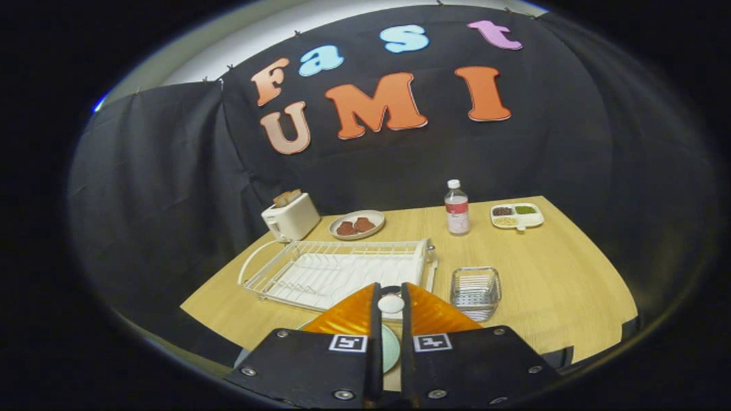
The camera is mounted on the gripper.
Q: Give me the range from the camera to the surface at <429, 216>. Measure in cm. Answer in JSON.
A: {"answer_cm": 72.5}
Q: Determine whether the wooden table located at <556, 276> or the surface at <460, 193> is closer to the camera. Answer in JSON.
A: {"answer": "wooden table located at <556, 276>"}
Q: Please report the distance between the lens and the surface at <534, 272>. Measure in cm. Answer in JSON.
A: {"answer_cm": 32.9}
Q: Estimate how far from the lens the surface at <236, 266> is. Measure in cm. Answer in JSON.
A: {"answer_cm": 66.8}
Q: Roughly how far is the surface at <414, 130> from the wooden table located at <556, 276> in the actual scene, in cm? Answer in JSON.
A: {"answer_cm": 71.3}
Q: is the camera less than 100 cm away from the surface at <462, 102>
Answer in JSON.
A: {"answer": true}
